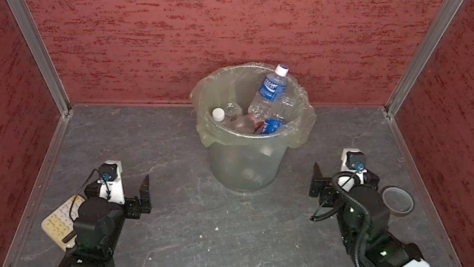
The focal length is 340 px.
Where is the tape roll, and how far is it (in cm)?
(397, 200), 100.3 cm
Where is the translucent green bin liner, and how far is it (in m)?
(248, 102), 0.970 m
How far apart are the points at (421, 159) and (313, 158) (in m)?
0.351
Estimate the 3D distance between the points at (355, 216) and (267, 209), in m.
0.409
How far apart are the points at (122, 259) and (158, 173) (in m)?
0.274
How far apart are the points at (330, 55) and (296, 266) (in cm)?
65.1
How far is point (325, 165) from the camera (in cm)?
108.5
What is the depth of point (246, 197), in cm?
100.9
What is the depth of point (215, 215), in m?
0.976
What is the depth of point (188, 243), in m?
0.924
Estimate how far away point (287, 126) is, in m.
0.807
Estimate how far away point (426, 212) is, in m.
0.996
